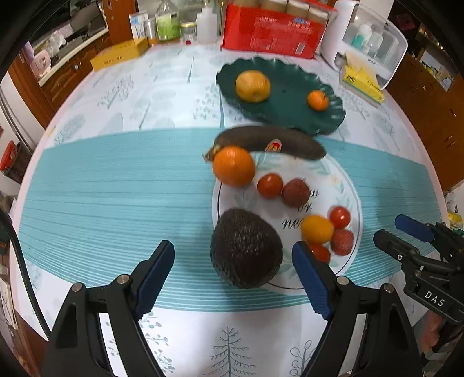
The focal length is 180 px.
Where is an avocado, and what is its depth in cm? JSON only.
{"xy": [246, 247], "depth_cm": 12.3}
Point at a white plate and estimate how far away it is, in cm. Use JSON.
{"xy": [352, 199], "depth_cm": 20.9}
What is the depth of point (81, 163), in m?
0.205
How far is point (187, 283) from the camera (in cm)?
16.0
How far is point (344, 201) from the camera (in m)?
0.207
